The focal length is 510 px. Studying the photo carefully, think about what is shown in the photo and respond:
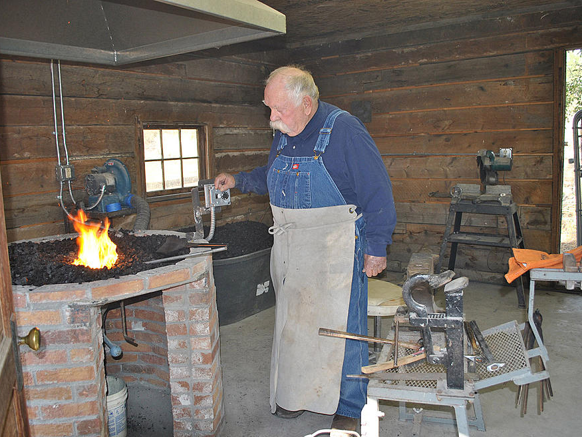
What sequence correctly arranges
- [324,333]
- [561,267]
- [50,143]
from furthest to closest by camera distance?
[50,143]
[561,267]
[324,333]

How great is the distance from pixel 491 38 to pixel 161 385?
3956 mm

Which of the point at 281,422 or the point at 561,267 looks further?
the point at 281,422

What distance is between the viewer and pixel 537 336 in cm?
228

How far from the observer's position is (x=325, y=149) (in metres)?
2.30

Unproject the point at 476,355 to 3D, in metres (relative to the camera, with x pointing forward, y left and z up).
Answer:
(1.92, -0.70, -0.52)

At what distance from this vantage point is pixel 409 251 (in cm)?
524

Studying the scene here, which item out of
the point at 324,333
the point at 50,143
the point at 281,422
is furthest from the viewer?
the point at 50,143

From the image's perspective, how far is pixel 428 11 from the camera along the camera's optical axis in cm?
432

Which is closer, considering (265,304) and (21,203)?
(21,203)

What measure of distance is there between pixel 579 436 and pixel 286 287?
1601 mm

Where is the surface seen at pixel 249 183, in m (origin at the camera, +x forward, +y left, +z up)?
(2.84, 0.23, 0.20)

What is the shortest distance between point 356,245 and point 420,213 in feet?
9.49

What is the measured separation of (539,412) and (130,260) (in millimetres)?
2210

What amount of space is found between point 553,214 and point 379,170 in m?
2.95

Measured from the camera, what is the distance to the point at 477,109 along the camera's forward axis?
4672mm

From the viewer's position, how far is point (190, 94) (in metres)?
4.28

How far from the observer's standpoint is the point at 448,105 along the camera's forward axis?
4784 mm

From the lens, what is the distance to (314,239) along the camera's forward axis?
2.35 metres

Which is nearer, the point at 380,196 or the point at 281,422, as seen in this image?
the point at 380,196

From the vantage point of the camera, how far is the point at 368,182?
2258 mm

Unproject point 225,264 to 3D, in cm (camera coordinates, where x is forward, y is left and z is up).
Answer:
(380, 49, -34)

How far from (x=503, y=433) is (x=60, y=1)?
2.93 meters
